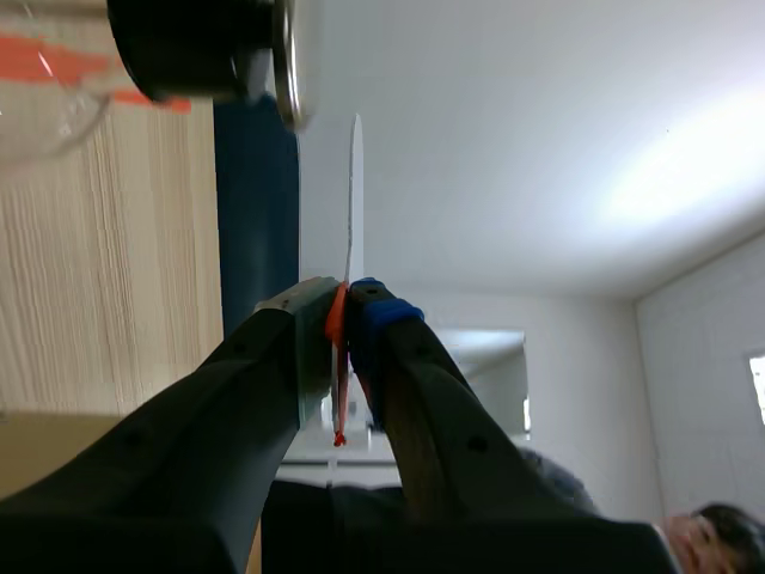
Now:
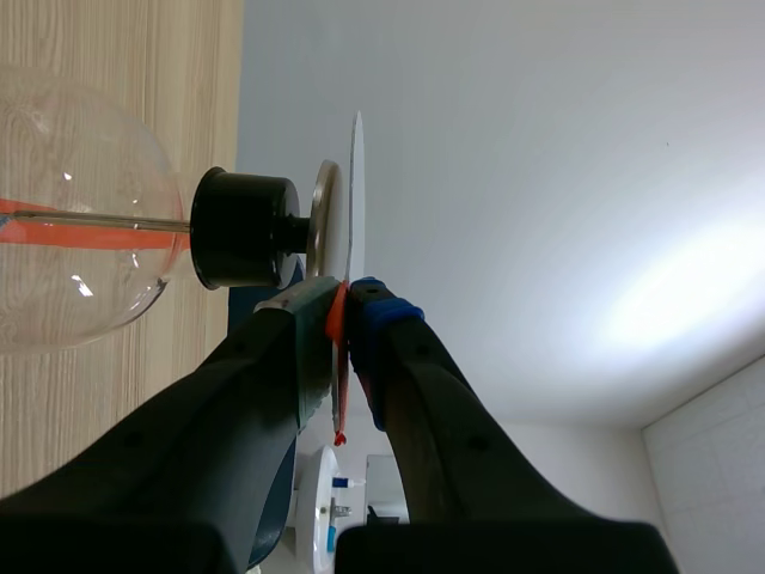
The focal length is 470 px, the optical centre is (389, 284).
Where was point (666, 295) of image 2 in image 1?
[678, 167]
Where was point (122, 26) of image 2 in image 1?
out of view
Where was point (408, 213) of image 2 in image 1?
[408, 74]
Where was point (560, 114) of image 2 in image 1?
out of view
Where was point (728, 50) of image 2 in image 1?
out of view
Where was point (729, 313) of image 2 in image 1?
[741, 186]
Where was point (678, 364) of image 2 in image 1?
[679, 239]
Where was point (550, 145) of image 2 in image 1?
out of view
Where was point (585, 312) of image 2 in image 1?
[591, 185]
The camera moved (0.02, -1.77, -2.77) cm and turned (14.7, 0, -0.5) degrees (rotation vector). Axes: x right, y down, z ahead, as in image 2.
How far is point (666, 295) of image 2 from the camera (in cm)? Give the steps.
Match in image 1: (678, 167)
Lens distortion: small
With the camera's turn undone = (678, 167) rotated by (-14.7, 0, 0.5) degrees = (670, 292)
Parallax in x = 670 - 666 = 4 px, too small to triangulate
Depth by eye ≈ 162.6 cm
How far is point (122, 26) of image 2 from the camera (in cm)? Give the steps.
Match in image 1: out of view, so can't triangulate
Depth by eye ≈ 28.4 cm
